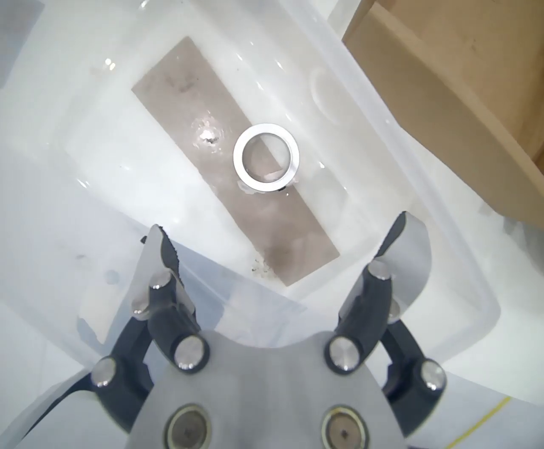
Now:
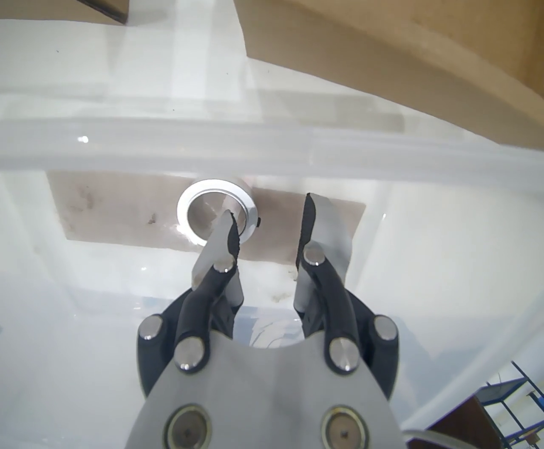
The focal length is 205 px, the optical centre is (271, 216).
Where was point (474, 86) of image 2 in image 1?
[473, 115]
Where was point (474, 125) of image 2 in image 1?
[466, 169]
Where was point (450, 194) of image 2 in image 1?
[437, 226]
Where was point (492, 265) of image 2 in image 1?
[459, 311]
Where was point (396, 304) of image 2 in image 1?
hidden
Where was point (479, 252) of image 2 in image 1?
[450, 293]
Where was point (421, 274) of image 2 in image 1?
hidden
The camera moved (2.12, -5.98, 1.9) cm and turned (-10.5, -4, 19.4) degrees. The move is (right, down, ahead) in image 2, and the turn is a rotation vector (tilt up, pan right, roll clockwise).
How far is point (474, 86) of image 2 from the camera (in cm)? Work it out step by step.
Same point in image 1: (473, 115)
Lens distortion: too large to triangulate
Depth ≈ 5.7 cm
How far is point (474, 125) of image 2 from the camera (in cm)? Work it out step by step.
Same point in image 1: (466, 169)
Lens distortion: too large to triangulate
Depth ≈ 10.7 cm
